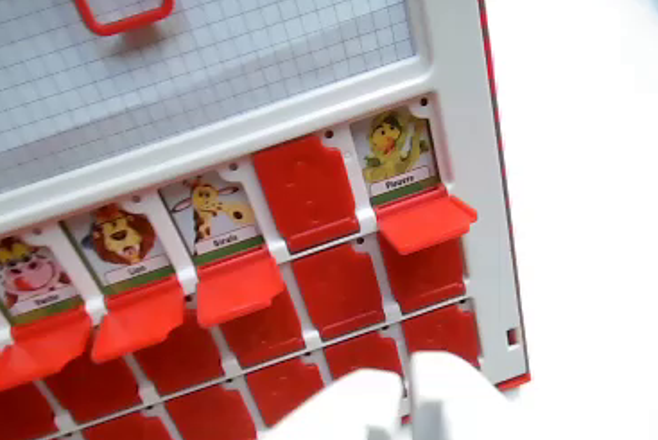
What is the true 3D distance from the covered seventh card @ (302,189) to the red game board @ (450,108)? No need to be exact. 5 centimeters
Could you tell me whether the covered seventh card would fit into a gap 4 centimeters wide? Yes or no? yes
